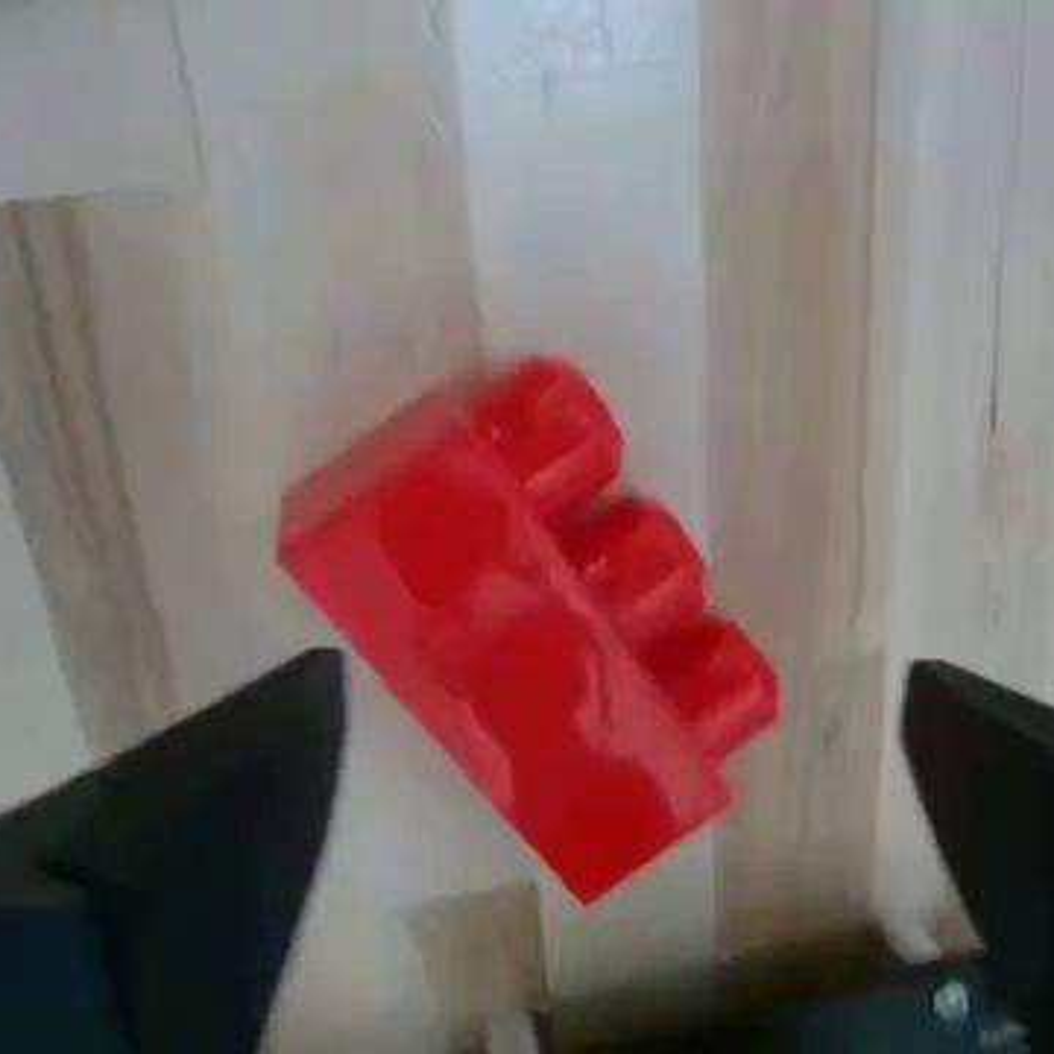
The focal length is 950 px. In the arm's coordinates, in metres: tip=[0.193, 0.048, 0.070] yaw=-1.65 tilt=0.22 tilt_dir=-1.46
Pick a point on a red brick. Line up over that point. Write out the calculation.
Red brick: pixel (525, 613)
Where the gripper would land: (541, 552)
Gap right in the picture ≈ -0.003 m
Gap up in the picture ≈ -0.010 m
Picture right, in the arm's axes = (cos(yaw), sin(yaw)) = (cos(-1.65), sin(-1.65)) = (-0.079, -0.997)
Picture up, in the arm's axes = (-sin(yaw), cos(yaw)) = (0.997, -0.079)
Move = gap right × picture right + gap up × picture up = -0.003 × (-0.079, -0.997) + (-0.010) × (0.997, -0.079) = (-0.010, 0.004) m
Goal = tip + move = (0.193, 0.048) + (-0.010, 0.004) = (0.183, 0.052) m
Length of the move = √((-0.010)² + 0.004²) = 0.011 m
Lined up already (within 0.02 m)? 0.011 < 0.02, so yes
